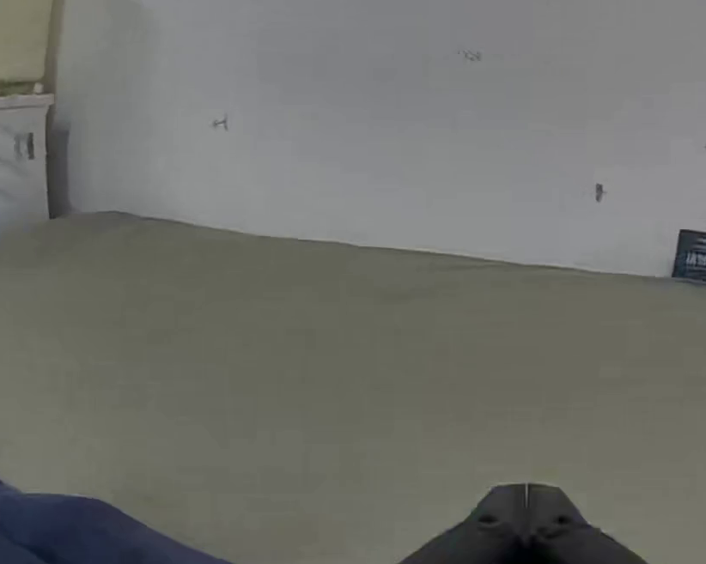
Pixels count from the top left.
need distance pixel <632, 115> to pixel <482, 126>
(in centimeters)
35.4 centimeters

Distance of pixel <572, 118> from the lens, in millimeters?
986 millimeters

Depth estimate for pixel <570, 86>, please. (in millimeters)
967 millimeters

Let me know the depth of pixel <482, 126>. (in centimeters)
105.5 centimeters

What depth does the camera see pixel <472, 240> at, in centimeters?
113.5 centimeters

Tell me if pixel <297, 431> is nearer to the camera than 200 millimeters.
Nope

